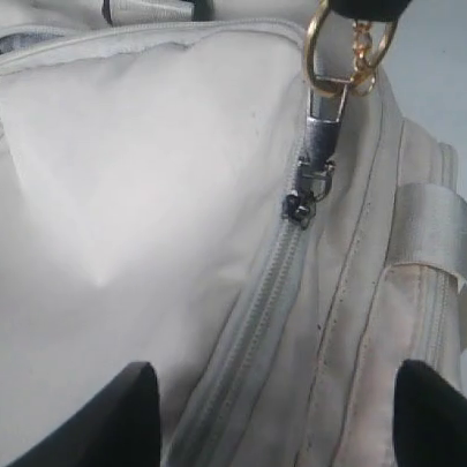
left or right for the bag at 166,206
a. left
b. right
Answer: a.
left or right for the zipper at 427,351
a. right
b. left
Answer: a.
Depth to the zipper at 427,351, please.
a. 18.5 centimeters
b. 5.8 centimeters
c. 10.4 centimeters
Answer: a.
